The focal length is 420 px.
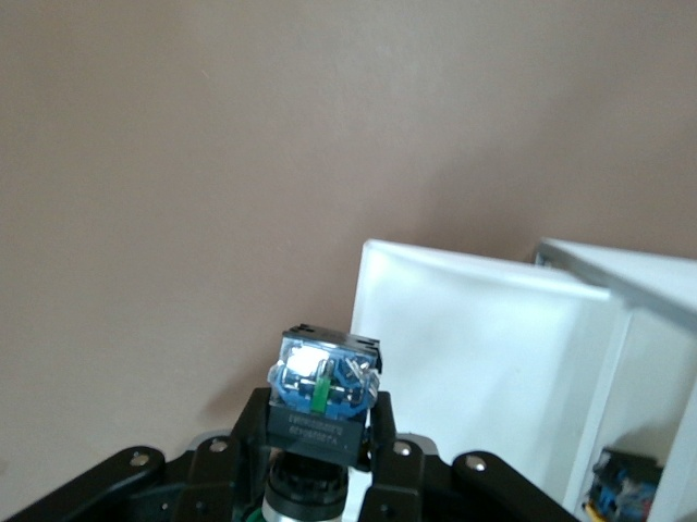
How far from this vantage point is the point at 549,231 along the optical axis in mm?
377

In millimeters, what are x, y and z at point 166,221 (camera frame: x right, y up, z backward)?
(-179, 40, -406)

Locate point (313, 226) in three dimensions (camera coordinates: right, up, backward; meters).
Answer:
(-0.036, 0.034, -0.395)

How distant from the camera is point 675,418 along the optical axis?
0.25 m

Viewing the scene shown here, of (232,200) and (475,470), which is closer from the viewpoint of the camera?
(475,470)

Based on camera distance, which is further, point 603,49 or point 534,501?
point 603,49

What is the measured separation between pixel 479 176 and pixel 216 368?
0.32 metres

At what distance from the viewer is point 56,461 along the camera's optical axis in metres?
0.48

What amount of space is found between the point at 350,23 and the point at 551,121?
0.624 ft

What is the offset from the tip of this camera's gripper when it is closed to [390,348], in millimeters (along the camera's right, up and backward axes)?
(43, -10, -178)

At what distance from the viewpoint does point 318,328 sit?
0.16 meters

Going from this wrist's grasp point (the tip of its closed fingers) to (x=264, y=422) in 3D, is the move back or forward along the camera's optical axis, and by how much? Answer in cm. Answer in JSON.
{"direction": "back", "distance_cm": 2.4}

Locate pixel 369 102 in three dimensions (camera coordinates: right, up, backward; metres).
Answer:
(0.016, 0.140, -0.367)

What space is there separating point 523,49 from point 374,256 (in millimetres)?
214

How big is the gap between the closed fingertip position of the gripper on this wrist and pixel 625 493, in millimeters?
191

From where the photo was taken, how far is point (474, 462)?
0.351 feet

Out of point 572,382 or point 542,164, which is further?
point 542,164

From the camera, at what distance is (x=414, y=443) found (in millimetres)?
119

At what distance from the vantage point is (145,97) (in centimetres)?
38.2

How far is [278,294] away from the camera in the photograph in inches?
16.23

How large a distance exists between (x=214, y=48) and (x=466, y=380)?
1.174 ft

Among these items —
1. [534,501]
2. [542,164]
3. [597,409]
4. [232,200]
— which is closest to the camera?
[534,501]

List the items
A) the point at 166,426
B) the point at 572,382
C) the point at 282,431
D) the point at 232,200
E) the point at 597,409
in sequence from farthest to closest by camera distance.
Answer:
the point at 166,426, the point at 232,200, the point at 572,382, the point at 597,409, the point at 282,431

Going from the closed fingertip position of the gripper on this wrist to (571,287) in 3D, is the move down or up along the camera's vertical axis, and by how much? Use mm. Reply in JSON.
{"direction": "up", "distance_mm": 45}

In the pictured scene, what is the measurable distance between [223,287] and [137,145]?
6.14 inches

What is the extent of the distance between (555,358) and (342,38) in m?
0.32

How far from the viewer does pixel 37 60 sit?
0.38 meters
